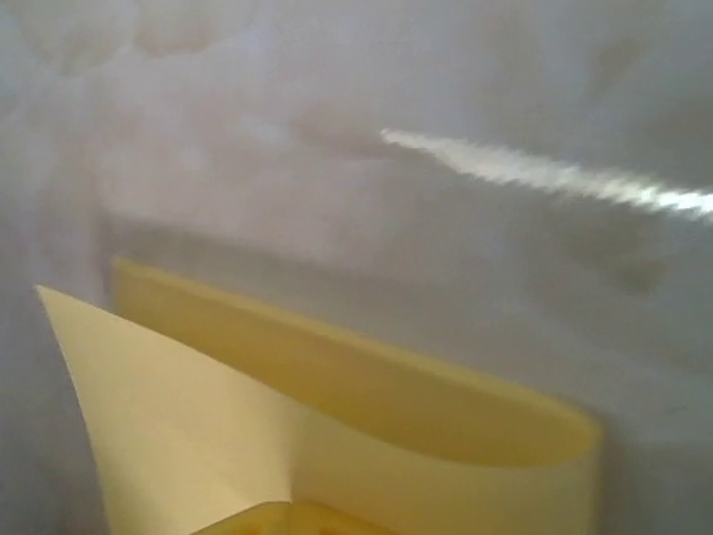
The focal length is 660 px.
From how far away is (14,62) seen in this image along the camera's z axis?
0.132m

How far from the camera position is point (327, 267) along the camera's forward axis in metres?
0.093

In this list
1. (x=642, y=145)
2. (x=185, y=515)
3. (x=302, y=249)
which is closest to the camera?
(x=642, y=145)

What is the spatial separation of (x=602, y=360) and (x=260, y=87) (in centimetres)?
5.9

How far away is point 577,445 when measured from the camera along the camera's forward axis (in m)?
0.076

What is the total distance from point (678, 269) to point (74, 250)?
0.354ft

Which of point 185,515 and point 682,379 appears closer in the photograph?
point 682,379

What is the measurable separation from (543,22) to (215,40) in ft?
0.164

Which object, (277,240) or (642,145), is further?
(277,240)

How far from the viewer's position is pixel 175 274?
0.366 ft

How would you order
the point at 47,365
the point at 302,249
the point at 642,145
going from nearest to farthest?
the point at 642,145 < the point at 302,249 < the point at 47,365

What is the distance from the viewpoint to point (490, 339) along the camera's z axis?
0.265 ft

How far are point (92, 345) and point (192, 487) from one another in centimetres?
3.6

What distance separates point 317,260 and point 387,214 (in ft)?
0.044

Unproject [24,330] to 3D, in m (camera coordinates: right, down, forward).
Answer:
(-0.077, 0.015, 0.145)

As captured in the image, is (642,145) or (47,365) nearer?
(642,145)

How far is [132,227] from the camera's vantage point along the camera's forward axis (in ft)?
0.384

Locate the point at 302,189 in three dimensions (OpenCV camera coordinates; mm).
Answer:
(-8, -11, 94)

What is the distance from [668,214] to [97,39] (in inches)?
3.86

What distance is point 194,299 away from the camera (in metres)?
0.110

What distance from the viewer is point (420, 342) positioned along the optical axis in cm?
8.6

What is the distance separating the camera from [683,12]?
0.066 meters

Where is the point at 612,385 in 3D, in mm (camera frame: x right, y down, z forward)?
(28, 13, 74)
